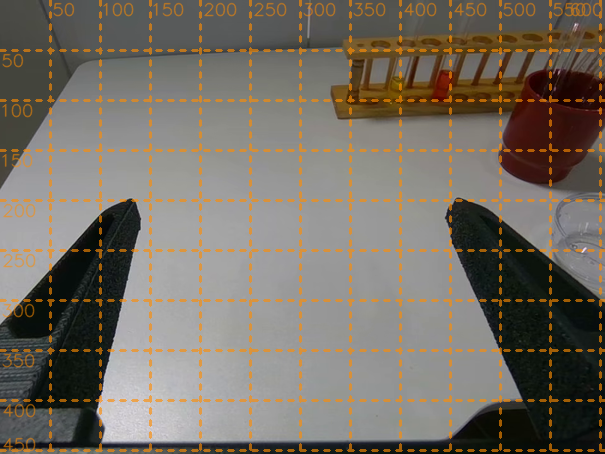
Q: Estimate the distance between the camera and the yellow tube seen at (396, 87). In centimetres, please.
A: 52.4 centimetres
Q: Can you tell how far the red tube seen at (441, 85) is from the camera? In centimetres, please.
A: 50.9 centimetres
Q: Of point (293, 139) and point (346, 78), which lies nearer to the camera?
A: point (293, 139)
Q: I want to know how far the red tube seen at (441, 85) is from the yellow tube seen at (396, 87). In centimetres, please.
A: 5.4 centimetres
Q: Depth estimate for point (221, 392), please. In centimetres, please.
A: 28.0 centimetres
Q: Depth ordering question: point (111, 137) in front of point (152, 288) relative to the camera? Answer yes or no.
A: no
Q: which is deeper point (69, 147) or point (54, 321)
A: point (69, 147)
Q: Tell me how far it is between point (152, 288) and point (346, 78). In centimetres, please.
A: 40.4 centimetres
